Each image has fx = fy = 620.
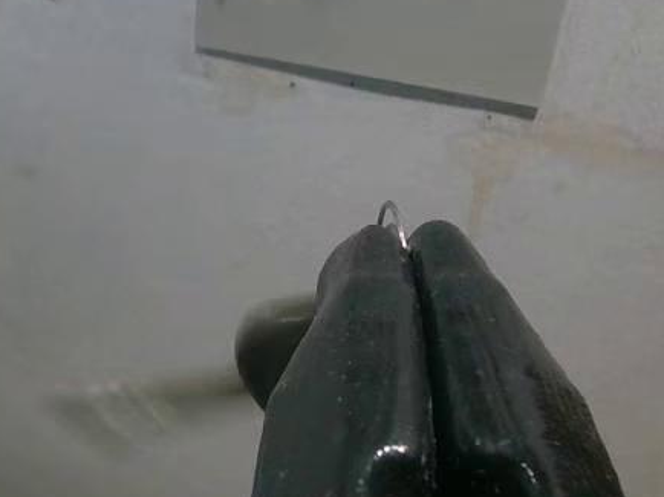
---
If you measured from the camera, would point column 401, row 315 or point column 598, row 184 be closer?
point column 401, row 315
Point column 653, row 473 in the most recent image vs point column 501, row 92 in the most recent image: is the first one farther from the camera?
yes
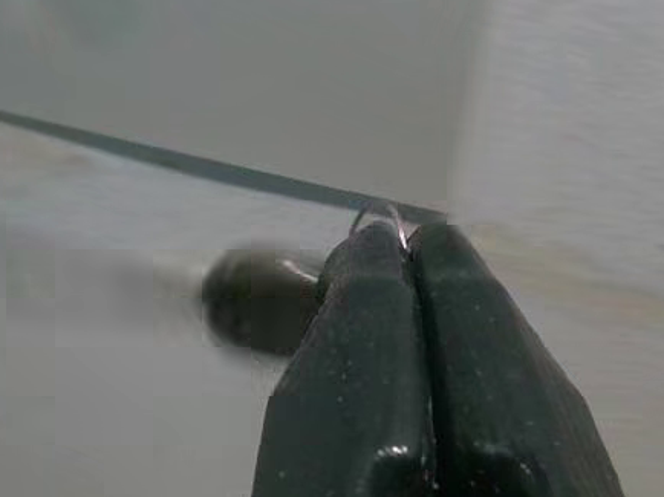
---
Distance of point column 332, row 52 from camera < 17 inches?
yes
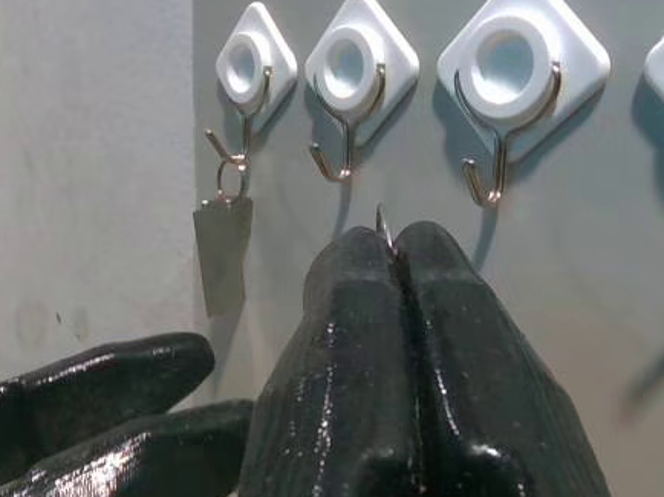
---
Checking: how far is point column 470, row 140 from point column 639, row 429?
3.5 inches
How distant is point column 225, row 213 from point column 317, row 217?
1.7 inches
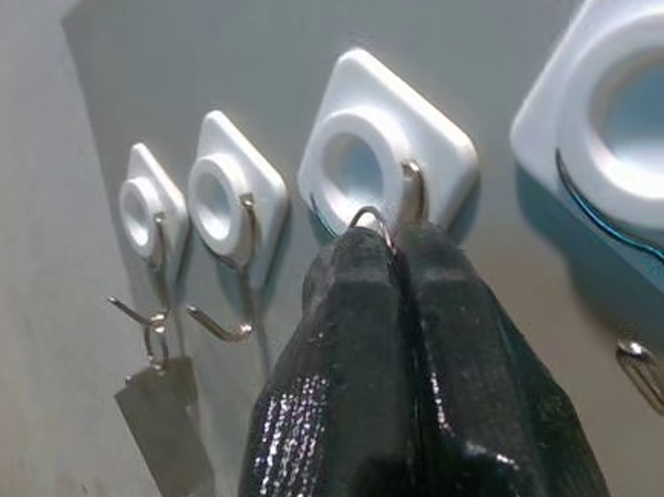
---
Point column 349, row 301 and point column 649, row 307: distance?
1.9 inches
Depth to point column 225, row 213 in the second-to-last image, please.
10.0 inches
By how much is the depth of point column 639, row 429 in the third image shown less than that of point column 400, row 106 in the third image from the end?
4.2 inches
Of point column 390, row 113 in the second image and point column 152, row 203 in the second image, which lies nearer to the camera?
point column 390, row 113 in the second image
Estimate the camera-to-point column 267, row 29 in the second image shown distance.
10.4 inches
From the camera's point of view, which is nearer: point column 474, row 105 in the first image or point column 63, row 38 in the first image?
point column 474, row 105 in the first image
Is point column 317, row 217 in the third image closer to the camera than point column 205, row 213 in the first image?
yes
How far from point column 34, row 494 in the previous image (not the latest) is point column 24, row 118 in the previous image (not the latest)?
15.6 inches
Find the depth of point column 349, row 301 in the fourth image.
2.9 inches
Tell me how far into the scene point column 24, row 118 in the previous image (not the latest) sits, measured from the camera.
18.0 inches
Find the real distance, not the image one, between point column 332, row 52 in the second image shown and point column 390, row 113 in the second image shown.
1.4 inches
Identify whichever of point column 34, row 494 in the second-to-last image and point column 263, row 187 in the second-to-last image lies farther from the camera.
point column 263, row 187 in the second-to-last image
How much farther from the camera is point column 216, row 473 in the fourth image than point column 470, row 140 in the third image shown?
2.3 inches
